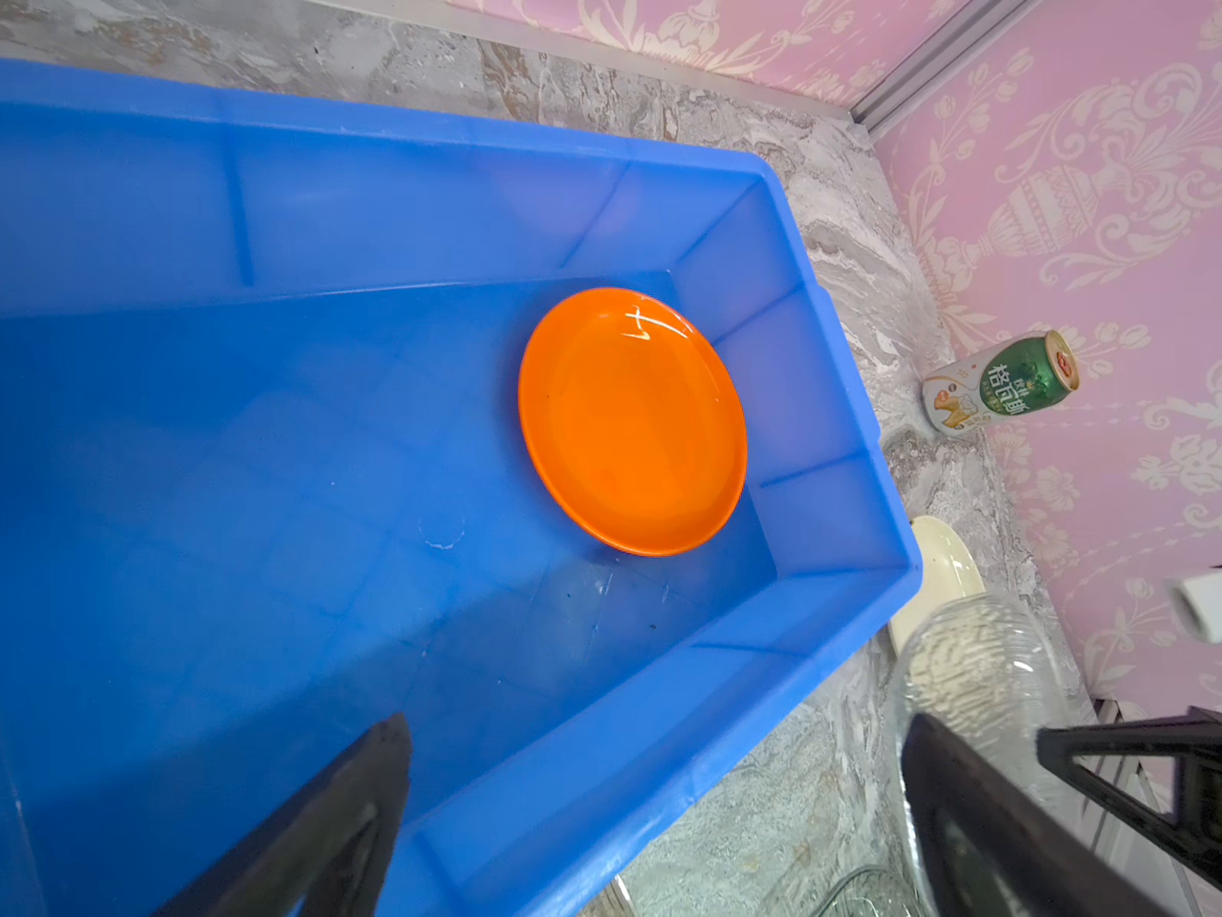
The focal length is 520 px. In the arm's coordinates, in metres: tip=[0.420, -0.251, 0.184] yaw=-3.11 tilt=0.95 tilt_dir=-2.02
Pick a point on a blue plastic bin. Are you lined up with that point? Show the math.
Blue plastic bin: pixel (251, 536)
Going straight down, the gripper lands at: (442, 689)
Error right in the image ≈ -0.077 m
Error up in the image ≈ 0.054 m
Image right, in the arm's axes = (cos(yaw), sin(yaw)) = (cos(-3.11), sin(-3.11)) = (-1.000, -0.032)
Image up, in the arm's axes = (-sin(yaw), cos(yaw)) = (0.032, -1.000)
Move = error right · image right + error up · image up = -0.077 · (-1.000, -0.032) + 0.054 · (0.032, -1.000) = (0.079, -0.052) m
Target = tip + move = (0.420, -0.251) + (0.079, -0.052) = (0.499, -0.303) m
Length of the move = √(0.079² + (-0.052)²) = 0.095 m
Lined up (within 0.02 m)? 0.095 ≥ 0.02, so no
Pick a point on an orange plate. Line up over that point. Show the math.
Orange plate: pixel (628, 396)
Going straight down, the gripper lands at: (442, 689)
Error right in the image ≈ 0.083 m
Error up in the image ≈ 0.146 m
Image right, in the arm's axes = (cos(yaw), sin(yaw)) = (cos(-3.11), sin(-3.11)) = (-1.000, -0.032)
Image up, in the arm's axes = (-sin(yaw), cos(yaw)) = (0.032, -1.000)
Move = error right · image right + error up · image up = 0.083 · (-1.000, -0.032) + 0.146 · (0.032, -1.000) = (-0.078, -0.149) m
Target = tip + move = (0.420, -0.251) + (-0.078, -0.149) = (0.342, -0.400) m
Length of the move = √((-0.078)² + (-0.149)²) = 0.168 m
Already lined up (within 0.02 m)? 0.168 ≥ 0.02, so no
